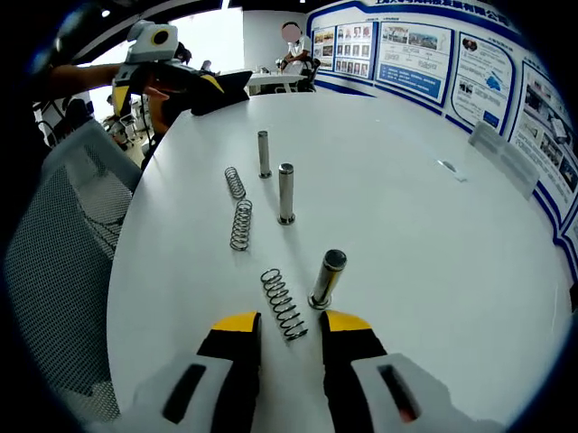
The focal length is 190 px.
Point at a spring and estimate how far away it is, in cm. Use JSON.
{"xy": [285, 315], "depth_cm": 12.2}
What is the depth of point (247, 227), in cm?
17.2
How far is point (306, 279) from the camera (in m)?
0.142
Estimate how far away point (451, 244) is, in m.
0.163
